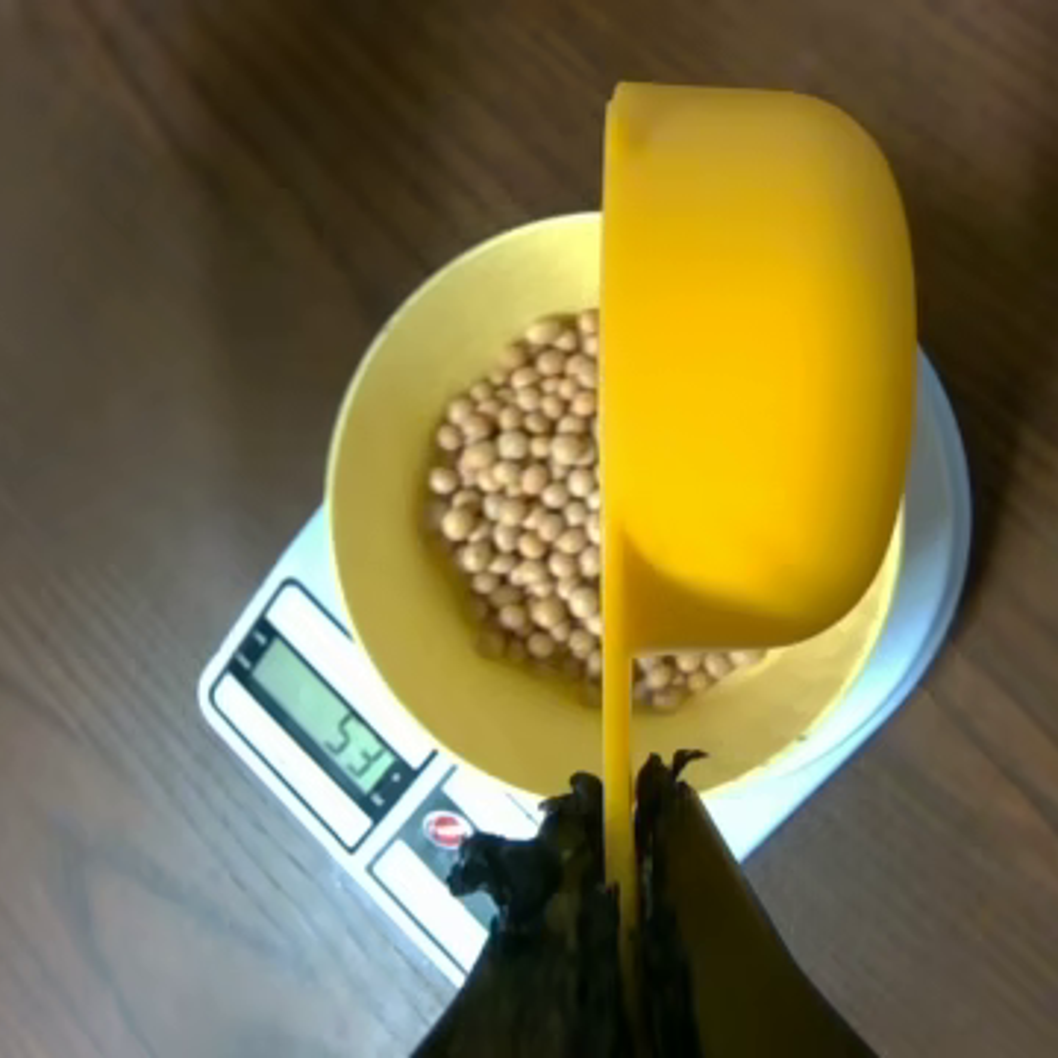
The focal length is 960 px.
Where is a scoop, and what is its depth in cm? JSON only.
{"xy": [759, 318], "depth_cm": 8.5}
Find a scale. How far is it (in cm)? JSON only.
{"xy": [386, 797], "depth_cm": 27.7}
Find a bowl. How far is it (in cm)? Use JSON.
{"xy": [509, 718], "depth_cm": 21.4}
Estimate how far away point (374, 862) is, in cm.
28.3
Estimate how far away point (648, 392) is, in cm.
8.4
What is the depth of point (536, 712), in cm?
21.9
